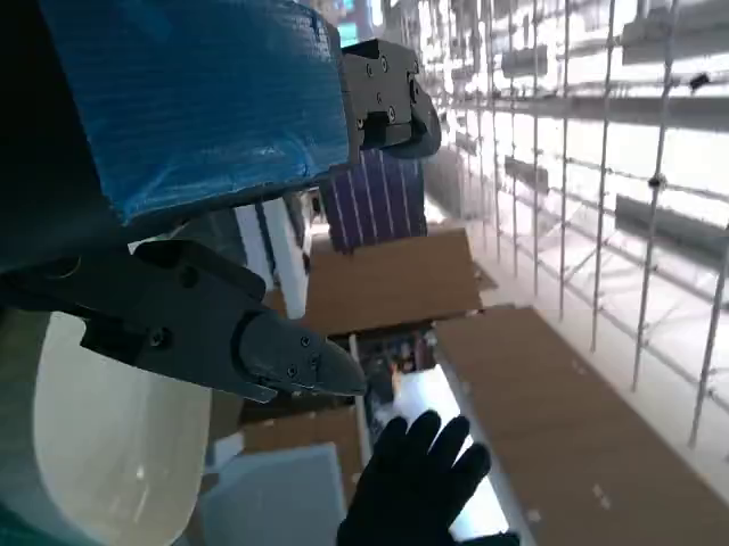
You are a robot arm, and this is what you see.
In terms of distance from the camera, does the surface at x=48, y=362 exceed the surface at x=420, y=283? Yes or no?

No

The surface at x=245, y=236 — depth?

The camera is 1.37 m from the surface at x=245, y=236.

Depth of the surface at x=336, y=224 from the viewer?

Around 1.51 m.

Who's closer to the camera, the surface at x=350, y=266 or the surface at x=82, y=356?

The surface at x=82, y=356 is closer to the camera.

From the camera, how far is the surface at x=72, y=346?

The surface at x=72, y=346 sits about 0.33 m away.

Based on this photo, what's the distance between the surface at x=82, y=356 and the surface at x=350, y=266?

About 4.51 m.

